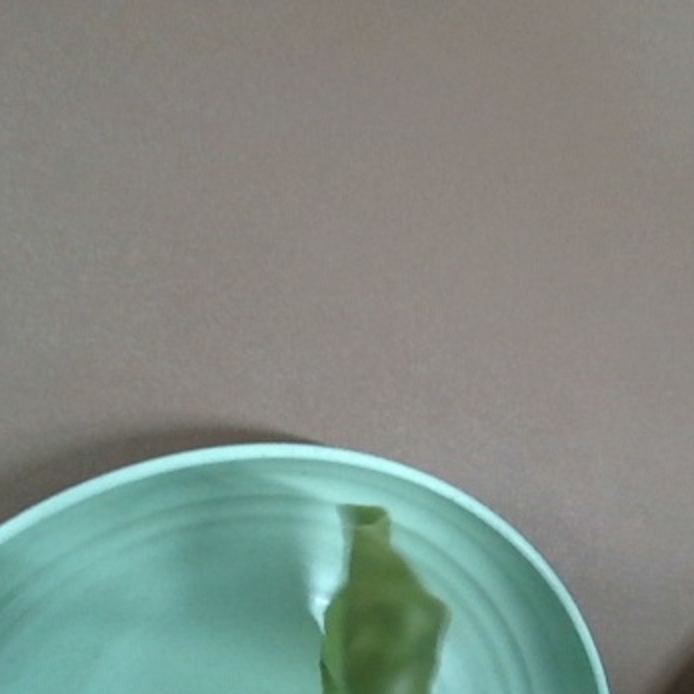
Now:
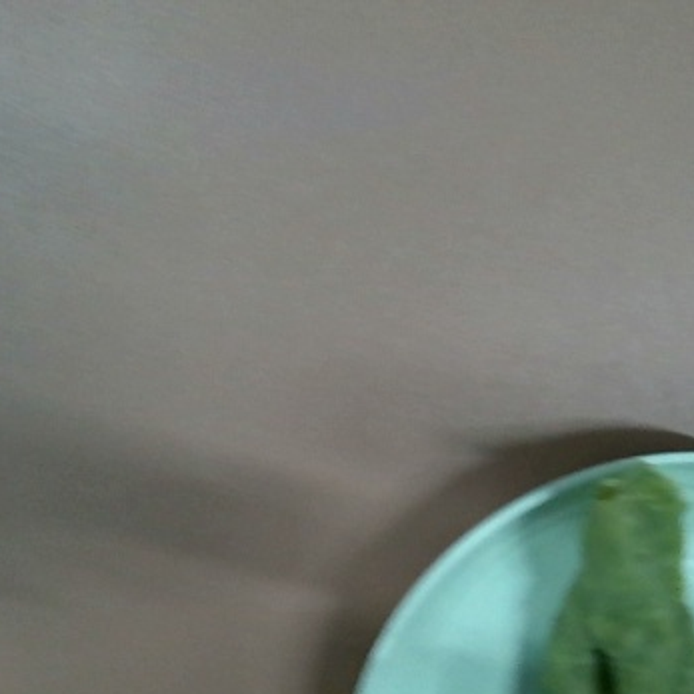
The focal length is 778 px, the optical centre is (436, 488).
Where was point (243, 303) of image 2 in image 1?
out of view
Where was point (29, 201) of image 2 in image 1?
out of view
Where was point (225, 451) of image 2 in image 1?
out of view
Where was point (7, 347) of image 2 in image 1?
out of view
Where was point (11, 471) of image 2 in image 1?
out of view
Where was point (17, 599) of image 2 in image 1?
out of view
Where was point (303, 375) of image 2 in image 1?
out of view
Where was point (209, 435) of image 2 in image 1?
out of view
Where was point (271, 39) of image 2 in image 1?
out of view
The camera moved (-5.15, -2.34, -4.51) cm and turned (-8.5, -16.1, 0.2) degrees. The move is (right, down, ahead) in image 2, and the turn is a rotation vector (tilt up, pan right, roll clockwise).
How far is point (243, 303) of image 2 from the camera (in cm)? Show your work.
Same point in image 1: out of view, so can't triangulate
Depth by eye ≈ 21.6 cm
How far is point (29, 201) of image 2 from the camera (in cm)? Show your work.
Same point in image 1: out of view, so can't triangulate
Depth by eye ≈ 20.3 cm
